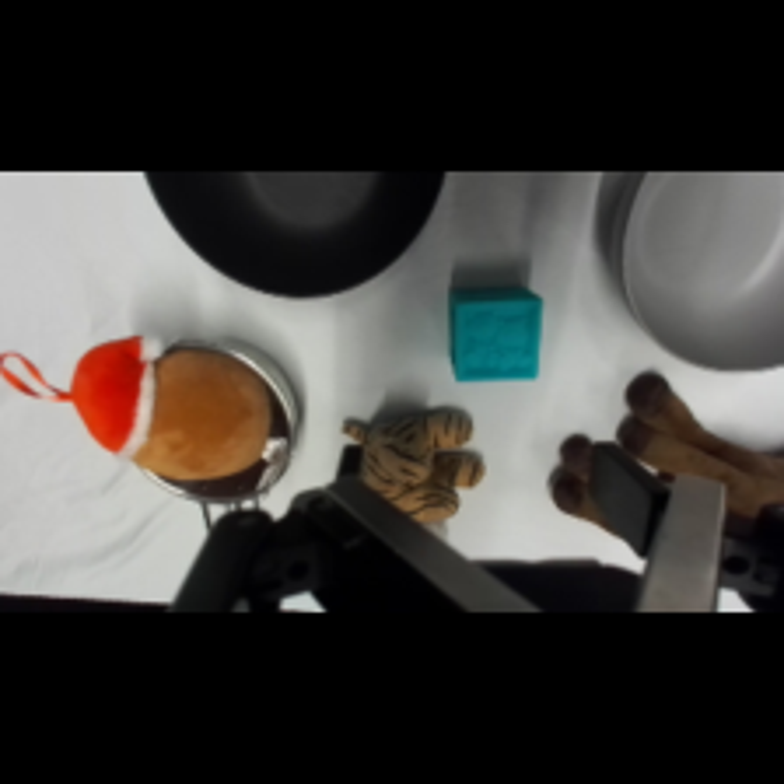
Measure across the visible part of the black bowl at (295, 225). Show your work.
Real size ≈ 14.5 cm
Edge pixels: (180, 234), (418, 234)
Size in pixels = 418 - 180 = 238 px
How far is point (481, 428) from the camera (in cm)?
36.4
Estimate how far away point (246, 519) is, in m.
0.101
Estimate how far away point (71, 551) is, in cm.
42.6
